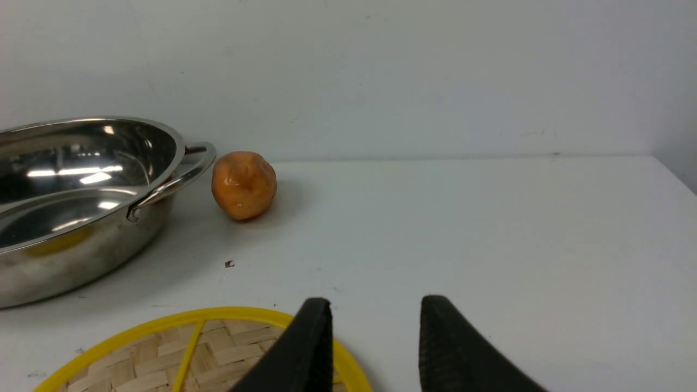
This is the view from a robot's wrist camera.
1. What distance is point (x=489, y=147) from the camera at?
0.57 meters.
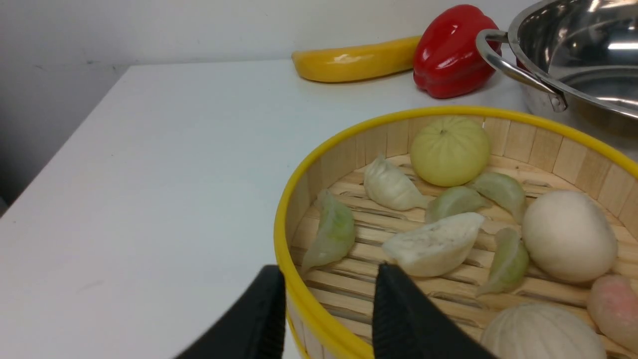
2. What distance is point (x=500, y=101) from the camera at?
0.44 meters.
